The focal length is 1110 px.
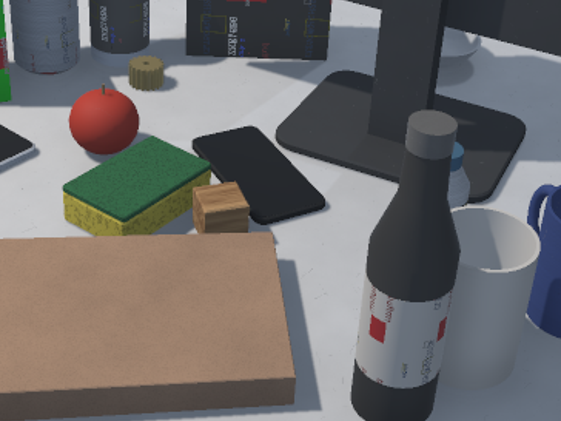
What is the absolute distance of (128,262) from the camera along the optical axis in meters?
0.866

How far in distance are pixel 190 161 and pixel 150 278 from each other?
0.153 metres

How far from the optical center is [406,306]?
708mm

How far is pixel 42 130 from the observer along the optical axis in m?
1.066

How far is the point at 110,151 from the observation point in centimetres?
102.0

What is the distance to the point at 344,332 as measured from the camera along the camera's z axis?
33.56 inches

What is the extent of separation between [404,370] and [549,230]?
0.569 ft

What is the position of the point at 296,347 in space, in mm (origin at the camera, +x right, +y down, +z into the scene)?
(13, 102, 836)

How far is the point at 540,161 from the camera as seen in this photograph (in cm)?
106.9

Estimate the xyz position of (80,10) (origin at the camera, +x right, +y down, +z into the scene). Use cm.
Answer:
(-22.6, -22.9, 128.1)

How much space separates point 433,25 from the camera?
3.221 ft

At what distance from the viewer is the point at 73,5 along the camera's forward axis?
1124 mm
